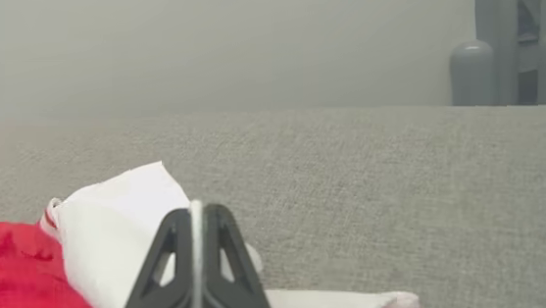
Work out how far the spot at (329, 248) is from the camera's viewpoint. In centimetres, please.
22.7

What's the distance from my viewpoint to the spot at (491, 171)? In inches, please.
9.4

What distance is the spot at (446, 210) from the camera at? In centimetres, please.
23.1

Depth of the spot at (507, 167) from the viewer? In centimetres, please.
23.6

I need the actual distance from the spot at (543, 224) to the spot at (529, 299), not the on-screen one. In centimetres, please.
4.1

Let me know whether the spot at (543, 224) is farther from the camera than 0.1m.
yes

